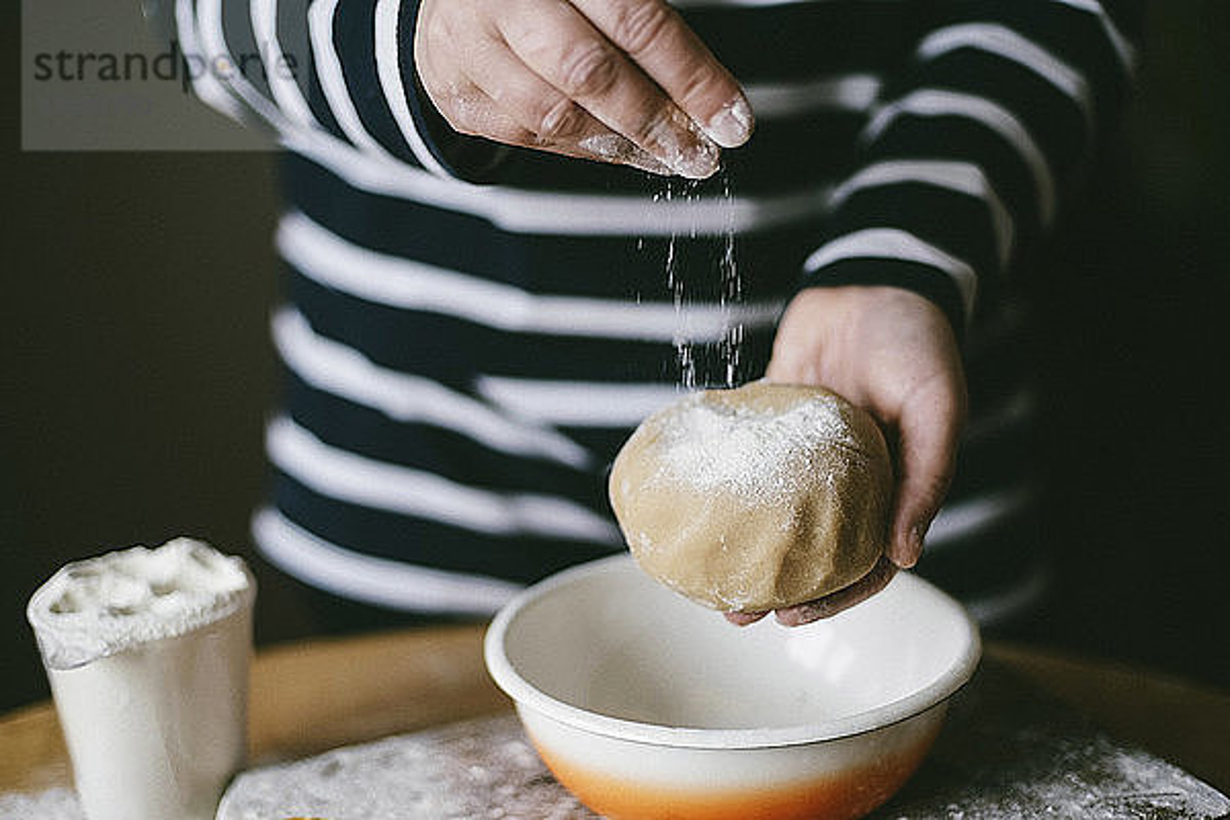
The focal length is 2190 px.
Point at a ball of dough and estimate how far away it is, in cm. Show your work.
Pixel: (755, 495)
Endpoints: (611, 501), (890, 490)
Size in the image = sqrt((890 - 611)**2 + (501 - 490)**2) = 279 px
Actual size ~ 12.2 cm
Depth = focal length * actual size / size in the image = 2190 * 12.2 / 279 = 95.8 cm
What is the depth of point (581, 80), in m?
0.84
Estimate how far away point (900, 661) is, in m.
1.05
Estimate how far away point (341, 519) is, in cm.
128.7
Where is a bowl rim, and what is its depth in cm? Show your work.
Pixel: (730, 734)
Endpoints: (488, 669), (952, 693)
Size in the image = sqrt((952 - 488)**2 + (693 - 669)**2) = 465 px
Actual size ~ 19.8 cm
Depth = focal length * actual size / size in the image = 2190 * 19.8 / 465 = 93.3 cm
